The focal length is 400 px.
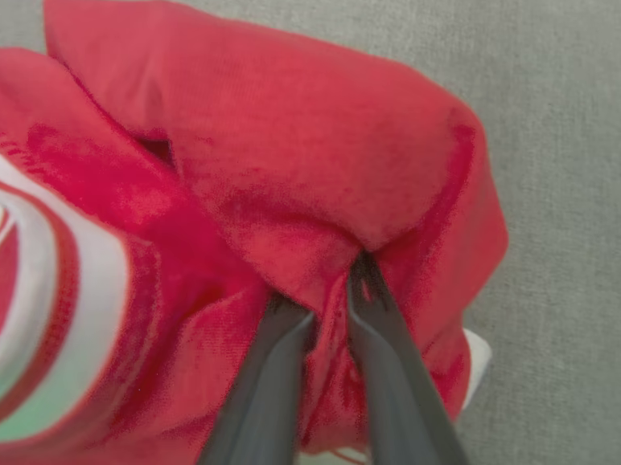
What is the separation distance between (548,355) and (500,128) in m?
0.100

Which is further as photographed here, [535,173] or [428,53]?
[428,53]

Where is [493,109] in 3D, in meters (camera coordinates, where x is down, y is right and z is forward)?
(-0.058, 0.086, 0.182)

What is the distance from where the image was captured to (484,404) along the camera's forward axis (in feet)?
0.437

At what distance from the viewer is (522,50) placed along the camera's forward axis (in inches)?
7.73

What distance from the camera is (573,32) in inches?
7.97

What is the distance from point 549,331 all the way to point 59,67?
0.203m

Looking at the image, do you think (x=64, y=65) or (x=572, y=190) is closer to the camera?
(x=64, y=65)

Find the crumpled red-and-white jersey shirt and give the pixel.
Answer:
(299, 135)

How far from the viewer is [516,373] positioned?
5.41 inches

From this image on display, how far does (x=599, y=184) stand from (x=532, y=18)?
10.2cm

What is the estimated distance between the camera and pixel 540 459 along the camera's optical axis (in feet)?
0.418

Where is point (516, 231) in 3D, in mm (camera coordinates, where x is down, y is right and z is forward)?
(0, 84, 158)

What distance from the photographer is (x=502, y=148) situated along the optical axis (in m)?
0.173

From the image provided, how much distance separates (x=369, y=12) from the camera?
0.679 ft

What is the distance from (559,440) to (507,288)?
0.176ft

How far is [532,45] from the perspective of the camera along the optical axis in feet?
0.650

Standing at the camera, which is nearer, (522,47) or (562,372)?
(562,372)
